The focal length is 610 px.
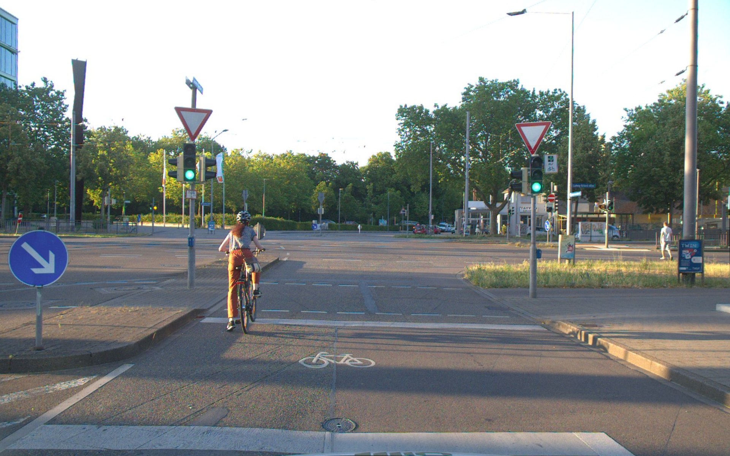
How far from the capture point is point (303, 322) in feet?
32.4

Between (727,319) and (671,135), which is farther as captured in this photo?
(671,135)

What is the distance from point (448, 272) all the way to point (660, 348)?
1314cm

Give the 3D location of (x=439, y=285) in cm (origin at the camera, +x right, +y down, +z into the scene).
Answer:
(185, 158, 1650)

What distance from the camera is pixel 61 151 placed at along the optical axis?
69.4m

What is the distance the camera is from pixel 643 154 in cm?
6293

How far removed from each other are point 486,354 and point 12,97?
8014 centimetres

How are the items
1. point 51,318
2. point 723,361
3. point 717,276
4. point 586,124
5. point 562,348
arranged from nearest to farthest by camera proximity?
1. point 723,361
2. point 562,348
3. point 51,318
4. point 717,276
5. point 586,124

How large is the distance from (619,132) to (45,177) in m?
65.1

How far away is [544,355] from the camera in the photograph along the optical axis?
7.79 m

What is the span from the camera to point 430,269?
21.3 metres

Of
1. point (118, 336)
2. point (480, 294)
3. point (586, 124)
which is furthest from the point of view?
point (586, 124)

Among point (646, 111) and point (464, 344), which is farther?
point (646, 111)

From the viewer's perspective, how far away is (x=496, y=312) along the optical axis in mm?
11848

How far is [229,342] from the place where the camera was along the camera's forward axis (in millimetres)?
8117

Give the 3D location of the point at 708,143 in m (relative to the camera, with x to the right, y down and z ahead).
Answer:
(34.81, -7.97, 63.23)

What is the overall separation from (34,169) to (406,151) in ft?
124

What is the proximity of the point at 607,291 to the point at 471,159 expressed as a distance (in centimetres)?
6098

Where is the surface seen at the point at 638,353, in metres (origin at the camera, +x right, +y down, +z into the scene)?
(3.25, 1.50, 7.47)

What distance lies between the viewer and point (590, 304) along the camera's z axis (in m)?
12.7

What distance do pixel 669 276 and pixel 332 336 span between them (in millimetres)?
12793

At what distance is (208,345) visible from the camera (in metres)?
7.94

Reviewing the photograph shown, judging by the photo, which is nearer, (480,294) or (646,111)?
(480,294)
